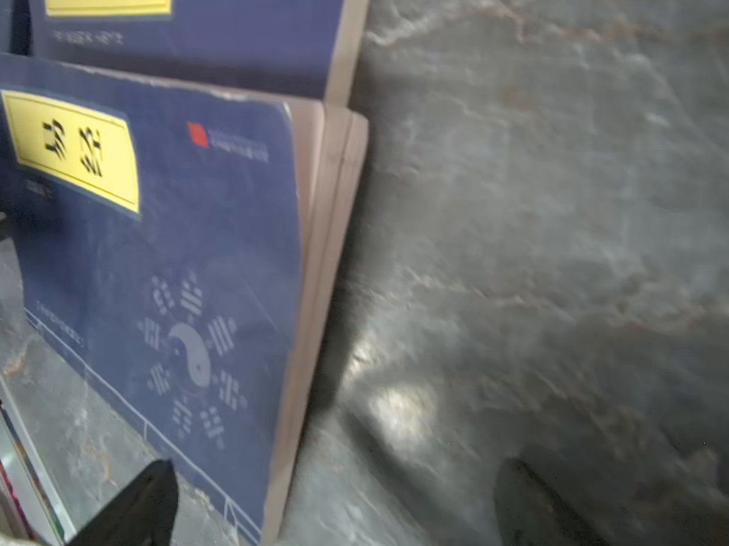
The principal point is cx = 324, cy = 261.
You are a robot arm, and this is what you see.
Q1. hey, could you tell me where the yellow label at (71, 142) is compared to the gripper's fingertips? i'd like x, y, z in cm, with the camera's axes being x right, y down, z forward.
A1. -10.2, -9.2, 6.1

Q2. camera frame (x right, y down, z forward): where is the navy book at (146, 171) relative to the fingertip point, in cm?
A2. -6.1, -7.7, 3.7

